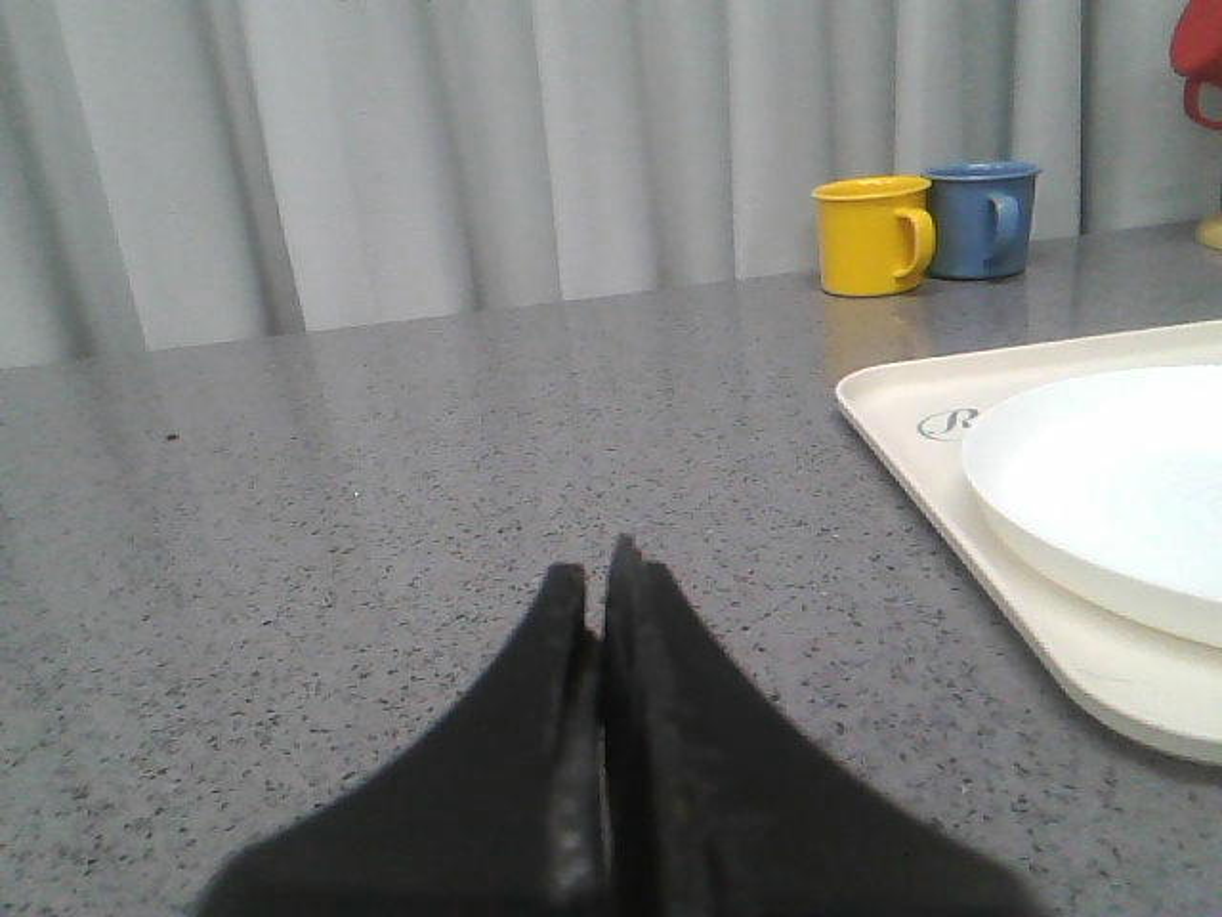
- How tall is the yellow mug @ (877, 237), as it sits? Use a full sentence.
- In this pose, the height of the yellow mug @ (877, 237) is 6.6 centimeters.
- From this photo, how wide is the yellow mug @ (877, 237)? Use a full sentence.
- The width of the yellow mug @ (877, 237) is 7.9 centimeters.
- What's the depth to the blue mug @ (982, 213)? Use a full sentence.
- The distance from the camera to the blue mug @ (982, 213) is 61.0 centimeters.
